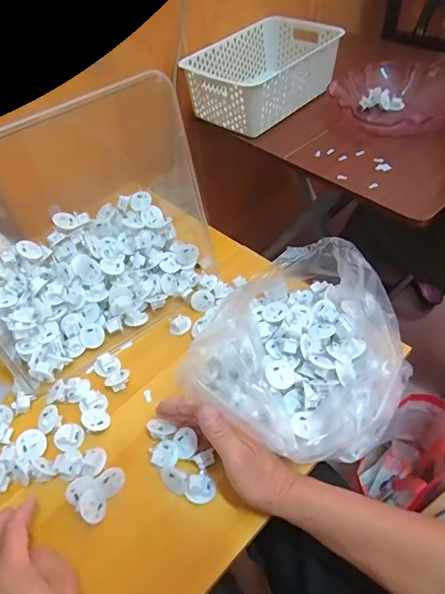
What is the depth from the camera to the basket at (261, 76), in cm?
90.9
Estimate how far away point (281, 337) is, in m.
0.43
